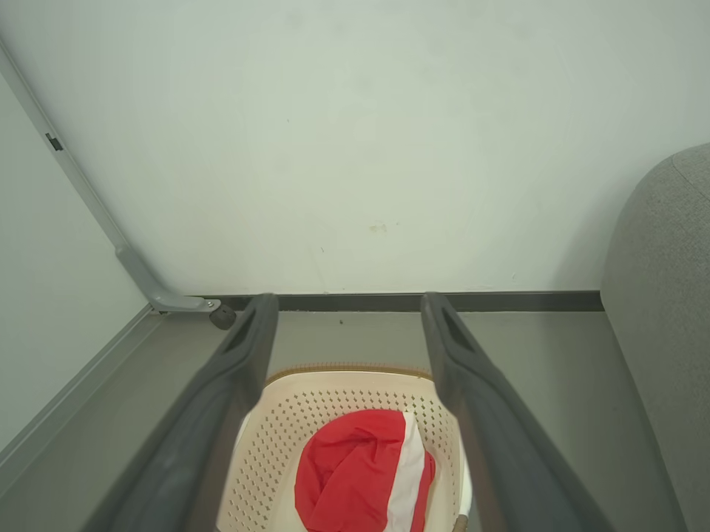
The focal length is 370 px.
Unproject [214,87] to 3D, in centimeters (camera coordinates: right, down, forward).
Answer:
(-22.8, -29.1, 60.1)

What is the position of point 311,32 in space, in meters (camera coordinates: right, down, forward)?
(-0.060, -0.326, 0.515)

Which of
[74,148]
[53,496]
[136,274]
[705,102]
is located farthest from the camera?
[136,274]

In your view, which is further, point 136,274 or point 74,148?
point 136,274

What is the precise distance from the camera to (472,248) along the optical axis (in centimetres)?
63.3

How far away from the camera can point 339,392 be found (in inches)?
19.97

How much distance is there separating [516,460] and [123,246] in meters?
0.971

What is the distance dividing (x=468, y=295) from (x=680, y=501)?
1.447 feet

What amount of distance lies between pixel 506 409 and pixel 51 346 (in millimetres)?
894

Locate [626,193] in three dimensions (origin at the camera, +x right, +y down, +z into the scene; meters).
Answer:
(0.400, -0.107, 0.511)

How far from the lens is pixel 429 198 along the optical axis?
60.5cm

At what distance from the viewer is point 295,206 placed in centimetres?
68.7

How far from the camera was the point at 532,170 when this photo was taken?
0.533 meters

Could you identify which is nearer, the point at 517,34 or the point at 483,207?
the point at 517,34

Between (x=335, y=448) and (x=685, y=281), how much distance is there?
0.461 metres

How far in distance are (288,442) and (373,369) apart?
189mm

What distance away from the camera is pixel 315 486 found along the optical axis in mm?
471

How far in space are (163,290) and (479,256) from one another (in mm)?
762

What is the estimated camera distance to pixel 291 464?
0.517 meters

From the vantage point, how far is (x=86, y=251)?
768mm

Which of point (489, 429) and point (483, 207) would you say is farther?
point (483, 207)

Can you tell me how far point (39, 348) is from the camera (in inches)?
26.19

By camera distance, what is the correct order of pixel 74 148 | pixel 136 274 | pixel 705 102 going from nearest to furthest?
1. pixel 705 102
2. pixel 74 148
3. pixel 136 274
